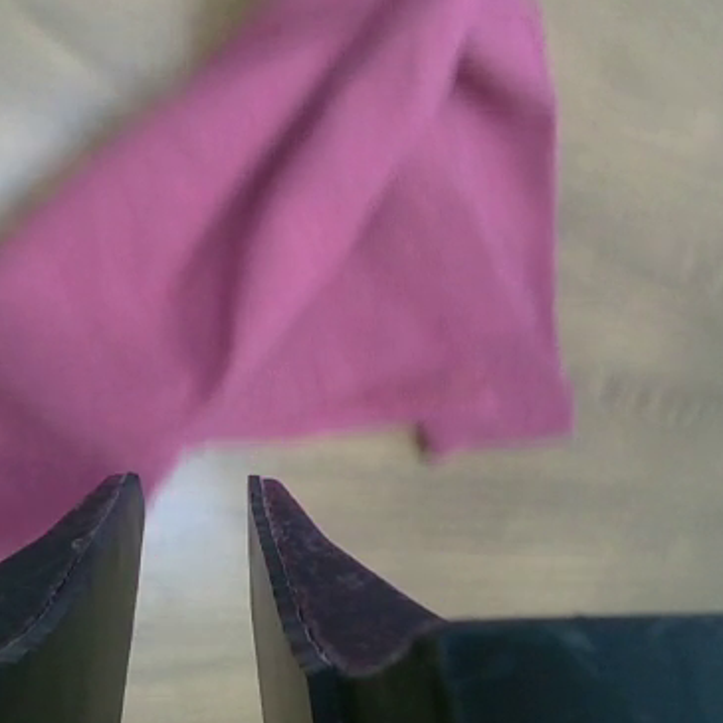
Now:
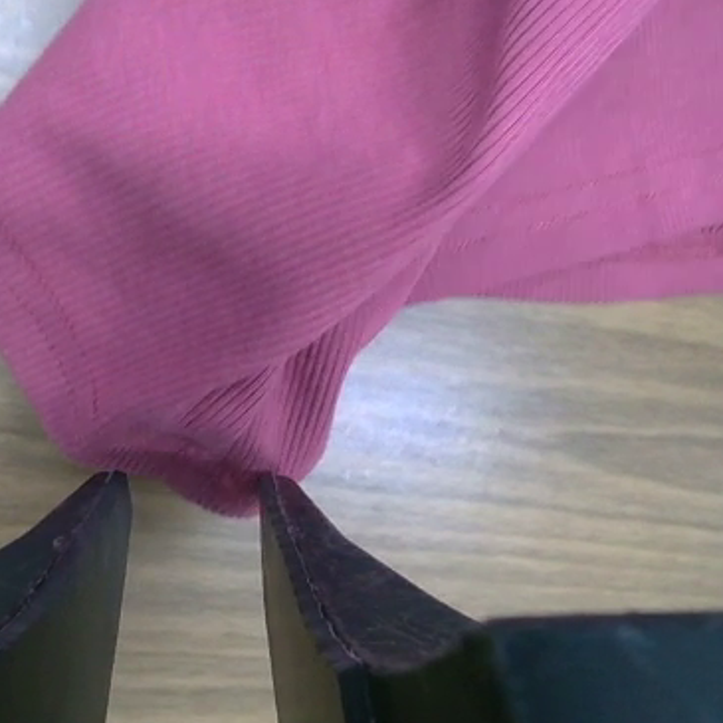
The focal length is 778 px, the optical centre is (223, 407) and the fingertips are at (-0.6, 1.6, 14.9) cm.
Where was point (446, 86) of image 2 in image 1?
[203, 336]
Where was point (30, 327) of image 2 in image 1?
out of view
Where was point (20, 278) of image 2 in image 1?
out of view
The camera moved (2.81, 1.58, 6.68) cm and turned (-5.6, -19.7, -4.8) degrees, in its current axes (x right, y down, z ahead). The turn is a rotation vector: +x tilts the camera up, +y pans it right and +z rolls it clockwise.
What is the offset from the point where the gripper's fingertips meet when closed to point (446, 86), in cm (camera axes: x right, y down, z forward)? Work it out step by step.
Match in image 1: (203, 336)
Lens distortion: small
With the camera's turn undone = (203, 336) rotated by (5.6, 19.7, 4.8) degrees = (491, 262)
Shift in y = 262 - 86 = 176 px
Pixels from centre = 262 - 407 = -145 px
Depth = (focal length * move down - pixels from centre * move ahead) / shift = (778 * 1.58 - (-145) * 6.68) / 176 = (1229.24 - (-968.6)) / 176 = 2197.84 / 176 = 12.5 cm
Right of the camera = (x - centre x) * depth / focal length = (446 - 223) * 12.5 / 778 = 3.6 cm
Down from the camera = (y - centre y) * depth / focal length = (86 - 407) * 12.5 / 778 = -5.2 cm
Offset = (right, down, depth) - fingertips = (3.6, -5.2, 12.5) - (-0.6, 1.6, 14.9) = (4.2, -6.8, -2.4) cm
Between the fingers? no
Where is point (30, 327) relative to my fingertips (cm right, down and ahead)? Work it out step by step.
Match in image 1: out of view, so can't triangulate
Depth by eye ≈ 14.5 cm
Right of the camera = (x - centre x) * depth / focal length = (30 - 223) * 14.5 / 778 = -3.6 cm
Down from the camera = (y - centre y) * depth / focal length = (327 - 407) * 14.5 / 778 = -1.5 cm
Offset = (right, down, depth) - fingertips = (-3.6, -1.5, 14.5) - (-0.6, 1.6, 14.9) = (-3.0, -3.1, -0.4) cm
Between the fingers? no
